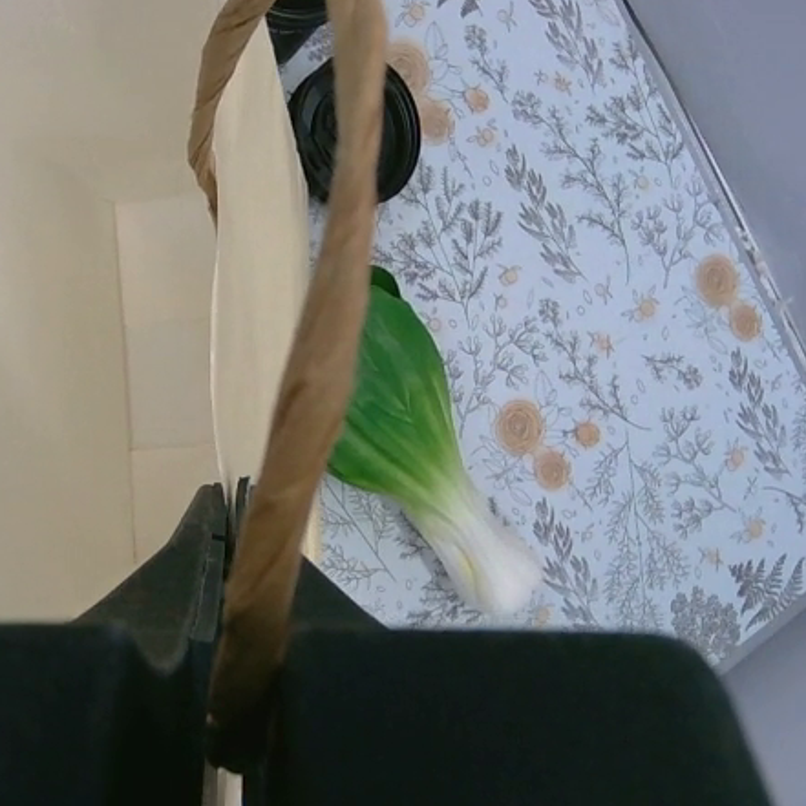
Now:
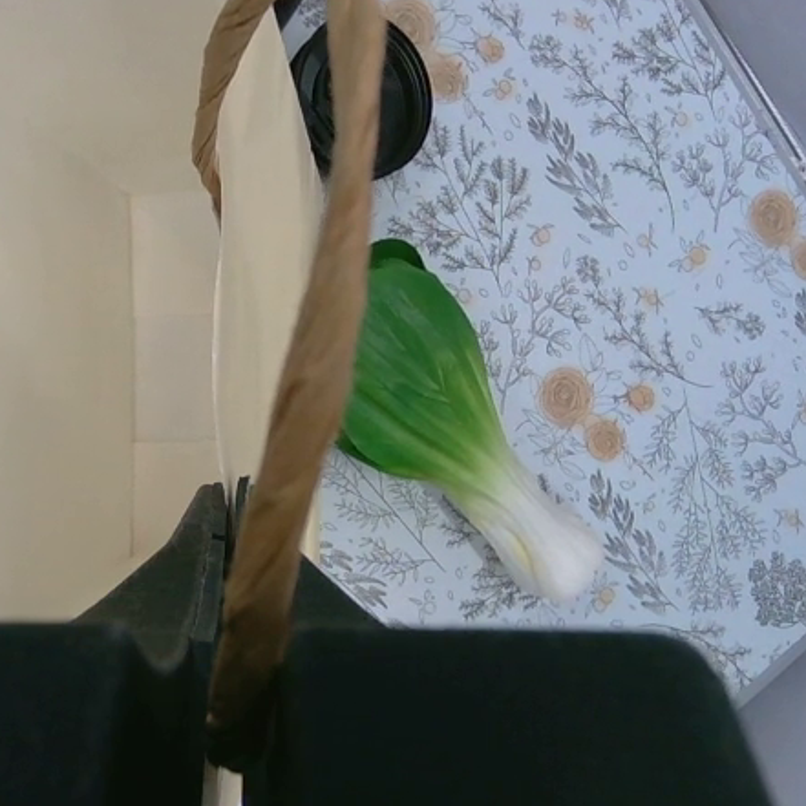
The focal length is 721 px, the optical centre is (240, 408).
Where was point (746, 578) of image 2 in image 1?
[668, 609]
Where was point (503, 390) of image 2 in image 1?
[463, 416]
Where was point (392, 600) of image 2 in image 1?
hidden
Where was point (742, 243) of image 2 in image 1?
[688, 301]
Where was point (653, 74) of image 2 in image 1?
[620, 138]
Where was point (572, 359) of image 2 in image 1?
[528, 392]
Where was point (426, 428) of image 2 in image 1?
[391, 444]
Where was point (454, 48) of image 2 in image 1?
[444, 95]
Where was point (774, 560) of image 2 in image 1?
[694, 594]
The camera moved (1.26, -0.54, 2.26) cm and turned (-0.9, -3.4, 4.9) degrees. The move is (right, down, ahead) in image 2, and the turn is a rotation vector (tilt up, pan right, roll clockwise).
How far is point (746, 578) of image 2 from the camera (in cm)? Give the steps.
Match in image 1: (668, 609)
Lens distortion: too large to triangulate
Estimated depth ≈ 49.5 cm
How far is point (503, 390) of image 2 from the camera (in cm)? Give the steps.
Match in image 1: (463, 416)
Lens distortion: small
Without the rotation = (463, 416) rotated by (0.9, 3.4, -4.9) degrees = (510, 383)
Disparity in x = 510 - 503 = 7 px, too small to triangulate
Estimated depth ≈ 46.8 cm
